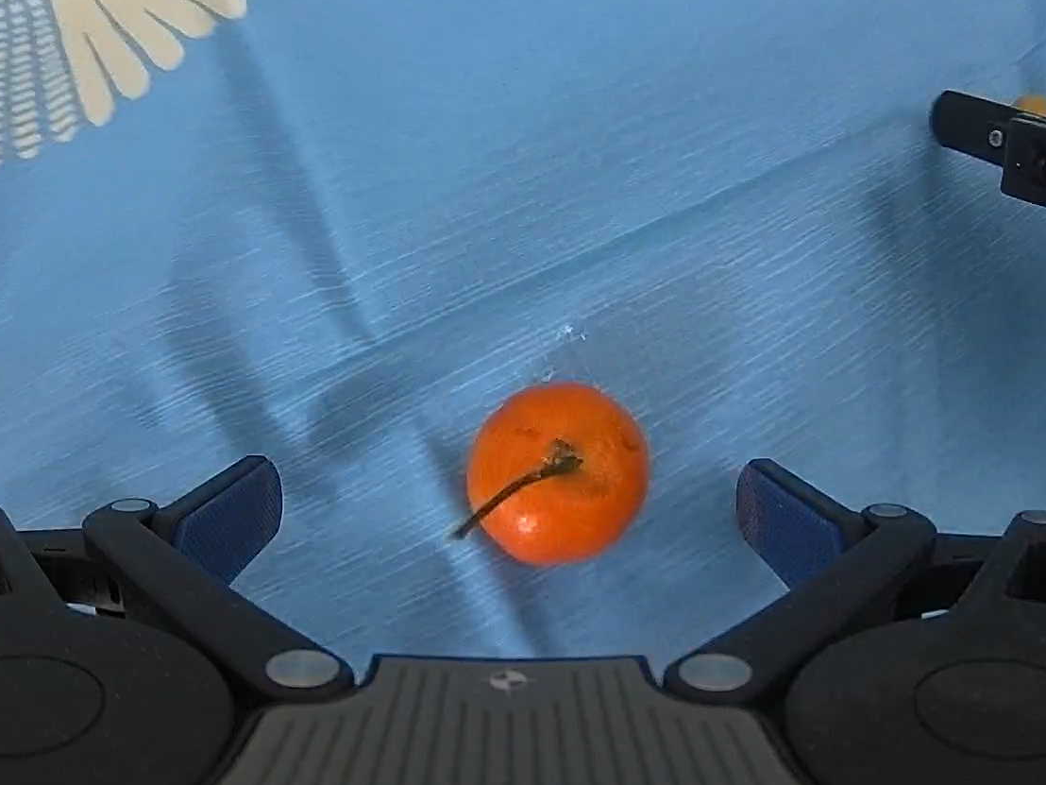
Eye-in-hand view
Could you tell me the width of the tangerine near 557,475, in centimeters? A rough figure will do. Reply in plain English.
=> In reality, the tangerine near 557,475 is 4 cm wide.
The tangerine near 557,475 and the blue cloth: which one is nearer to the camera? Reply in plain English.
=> Comparing the tangerine near 557,475 with the blue cloth, the nearer to the camera is the tangerine.
